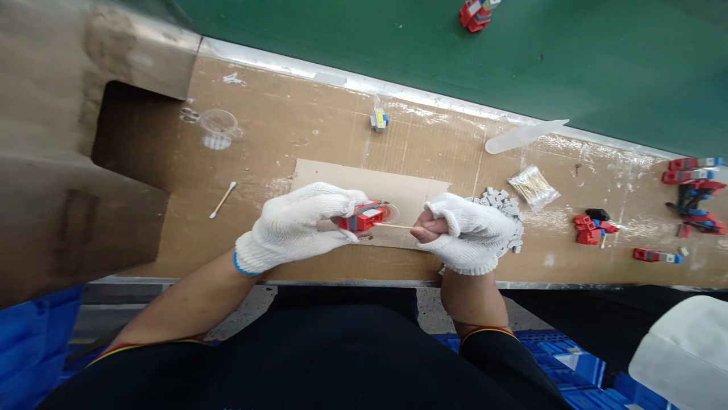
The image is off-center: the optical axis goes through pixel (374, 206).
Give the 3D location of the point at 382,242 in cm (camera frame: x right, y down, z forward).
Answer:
(1.3, 7.6, 28.4)

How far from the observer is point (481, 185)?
317 mm

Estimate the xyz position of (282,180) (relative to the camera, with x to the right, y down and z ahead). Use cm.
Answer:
(-13.0, -4.7, 25.3)

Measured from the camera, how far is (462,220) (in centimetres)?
14.1

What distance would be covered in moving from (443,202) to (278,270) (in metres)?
0.263

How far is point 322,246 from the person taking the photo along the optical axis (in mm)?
176

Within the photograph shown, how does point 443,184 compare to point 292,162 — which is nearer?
point 292,162

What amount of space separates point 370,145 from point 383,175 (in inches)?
2.53

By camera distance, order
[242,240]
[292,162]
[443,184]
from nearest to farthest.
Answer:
[242,240] → [292,162] → [443,184]

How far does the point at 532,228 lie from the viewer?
346 mm

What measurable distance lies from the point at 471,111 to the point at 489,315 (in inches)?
16.85

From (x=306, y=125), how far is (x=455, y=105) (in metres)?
0.249

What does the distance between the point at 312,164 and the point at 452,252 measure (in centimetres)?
23.1

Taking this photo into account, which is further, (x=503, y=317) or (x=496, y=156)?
(x=496, y=156)

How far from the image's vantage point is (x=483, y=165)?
31.5 cm

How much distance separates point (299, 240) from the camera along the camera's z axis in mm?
163

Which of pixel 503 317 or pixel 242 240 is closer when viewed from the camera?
pixel 242 240

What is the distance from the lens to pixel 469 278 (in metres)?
0.222

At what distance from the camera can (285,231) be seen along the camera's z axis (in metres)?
0.144

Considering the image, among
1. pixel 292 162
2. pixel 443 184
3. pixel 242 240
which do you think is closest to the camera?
pixel 242 240

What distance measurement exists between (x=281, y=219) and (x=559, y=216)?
1.645ft

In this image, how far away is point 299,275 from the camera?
0.885 ft

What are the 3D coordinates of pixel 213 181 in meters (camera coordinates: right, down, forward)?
(-0.216, -0.043, 0.240)
